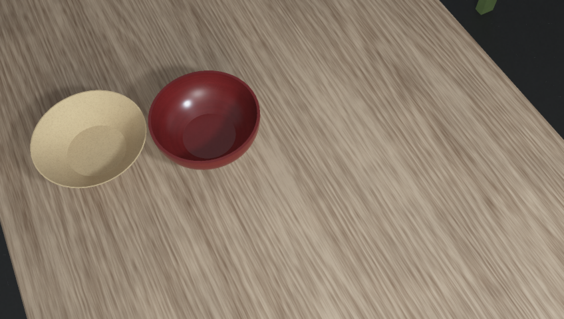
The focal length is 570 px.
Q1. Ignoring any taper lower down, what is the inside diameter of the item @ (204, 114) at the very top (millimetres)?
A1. 122

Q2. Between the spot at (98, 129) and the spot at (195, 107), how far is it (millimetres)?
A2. 120

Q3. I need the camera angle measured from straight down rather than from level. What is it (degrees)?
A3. 30

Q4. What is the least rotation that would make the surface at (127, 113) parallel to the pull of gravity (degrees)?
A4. 44

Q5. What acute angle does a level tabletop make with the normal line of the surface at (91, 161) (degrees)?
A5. 90

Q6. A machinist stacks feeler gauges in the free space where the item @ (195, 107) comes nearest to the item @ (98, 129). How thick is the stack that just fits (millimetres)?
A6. 5

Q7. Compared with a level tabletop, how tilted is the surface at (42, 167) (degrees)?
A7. 47

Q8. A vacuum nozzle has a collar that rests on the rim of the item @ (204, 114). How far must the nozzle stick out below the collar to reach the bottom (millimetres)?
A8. 45

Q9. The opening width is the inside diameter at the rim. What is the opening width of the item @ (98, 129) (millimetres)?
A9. 130

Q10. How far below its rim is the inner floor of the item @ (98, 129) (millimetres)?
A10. 31

